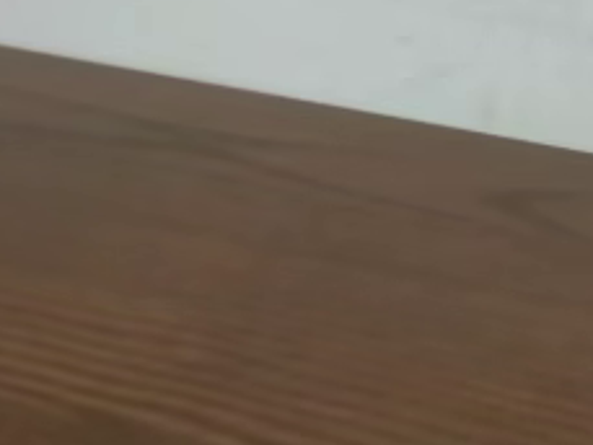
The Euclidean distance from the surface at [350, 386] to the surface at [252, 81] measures 34.7 centimeters.
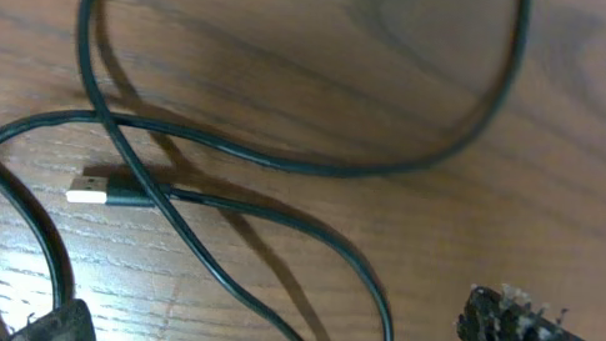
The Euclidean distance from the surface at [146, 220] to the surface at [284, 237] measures 5.7 centimeters.
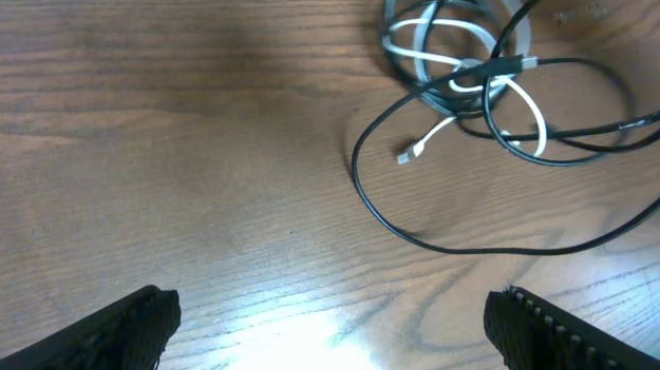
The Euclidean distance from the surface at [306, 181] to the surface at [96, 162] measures 15.5 centimeters.
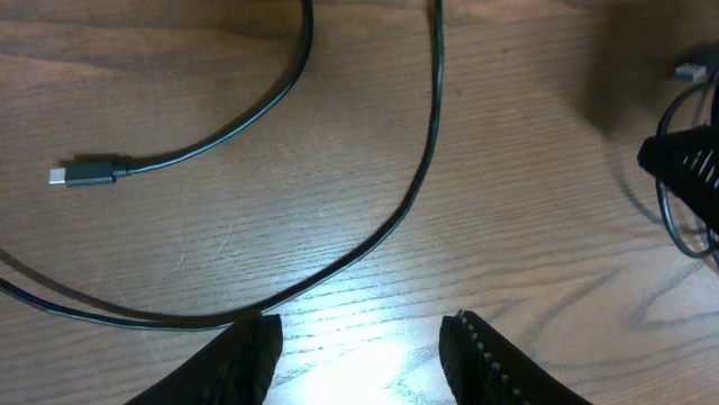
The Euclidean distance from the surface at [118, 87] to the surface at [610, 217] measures 31.4 centimeters.
